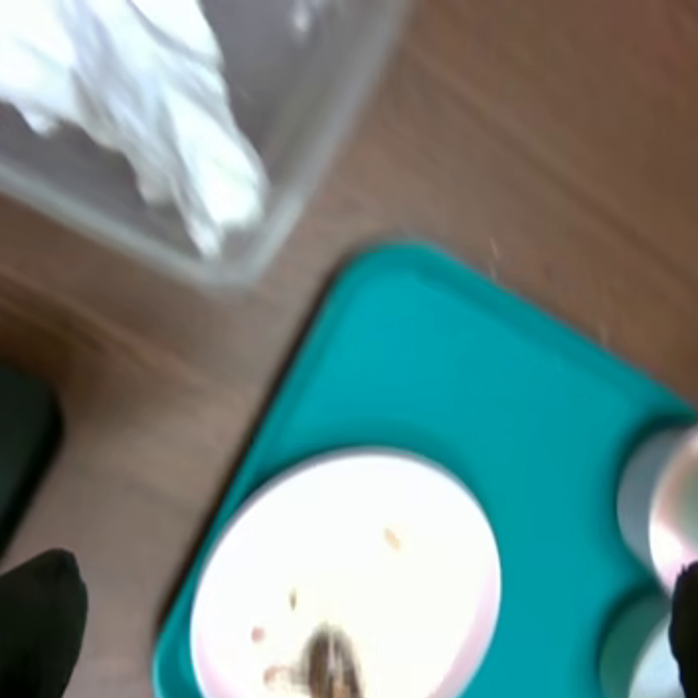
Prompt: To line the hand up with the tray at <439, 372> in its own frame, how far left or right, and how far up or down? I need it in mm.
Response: right 35, then down 109

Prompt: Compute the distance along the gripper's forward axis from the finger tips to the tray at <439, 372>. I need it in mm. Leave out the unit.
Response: 280

